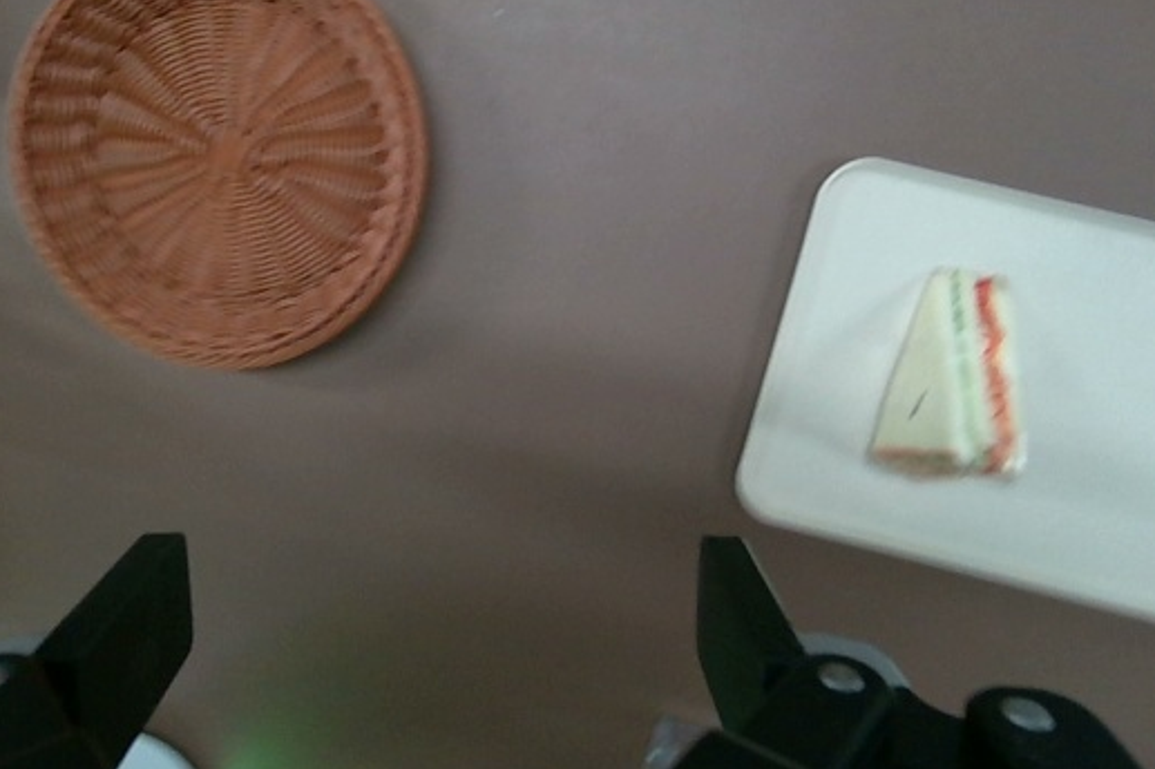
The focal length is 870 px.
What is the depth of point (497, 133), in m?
0.611
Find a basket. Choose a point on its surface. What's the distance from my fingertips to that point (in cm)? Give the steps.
Where the fingertips would meet: at (451, 548), depth: about 16.3 cm
Basket: at (220, 130), depth: about 61.6 cm
Forward = object depth - fingertip depth = 61.6 - 16.3 = 45.3 cm
Right of the fingertips: about -19.8 cm
Down from the fingertips: about -15.2 cm
Straight-line distance = sqrt(forward^2 + right^2 + down^2) = sqrt(45.3^2 + (-19.8)^2 + (-15.2)^2) = 51.7 cm
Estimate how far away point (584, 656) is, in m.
0.658
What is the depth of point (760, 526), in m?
0.631
